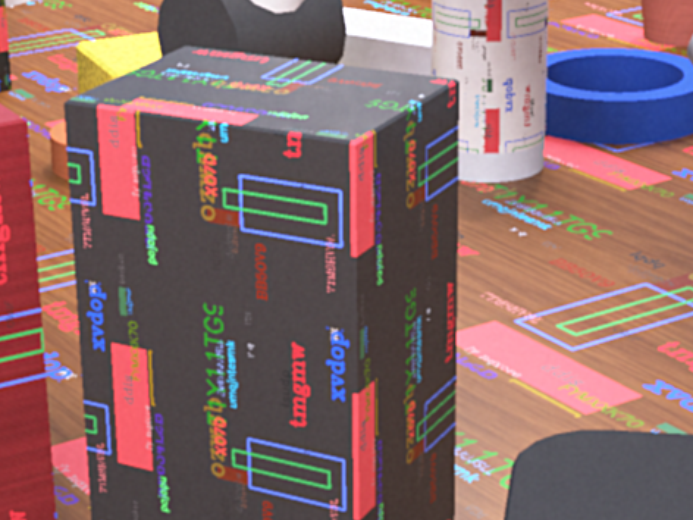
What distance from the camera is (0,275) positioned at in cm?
56.9

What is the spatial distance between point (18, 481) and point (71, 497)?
0.113 meters

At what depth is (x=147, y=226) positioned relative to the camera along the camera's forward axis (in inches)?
21.63

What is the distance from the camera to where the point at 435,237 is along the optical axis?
56.5 centimetres

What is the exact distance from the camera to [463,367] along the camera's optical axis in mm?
805

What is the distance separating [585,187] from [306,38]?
243 millimetres

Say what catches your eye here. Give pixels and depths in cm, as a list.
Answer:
- box (269,359): 54.5 cm

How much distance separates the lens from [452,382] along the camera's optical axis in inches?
23.37

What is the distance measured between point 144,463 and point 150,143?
98 mm

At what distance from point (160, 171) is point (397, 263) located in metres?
0.069

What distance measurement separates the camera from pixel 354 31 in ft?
3.807

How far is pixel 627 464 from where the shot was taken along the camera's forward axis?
503 millimetres

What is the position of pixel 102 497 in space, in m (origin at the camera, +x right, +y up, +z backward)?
(-0.072, -0.070, -0.590)

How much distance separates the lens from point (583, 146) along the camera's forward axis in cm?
107.0

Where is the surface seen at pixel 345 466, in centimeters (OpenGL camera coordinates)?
(0.0, -5.6, -54.5)
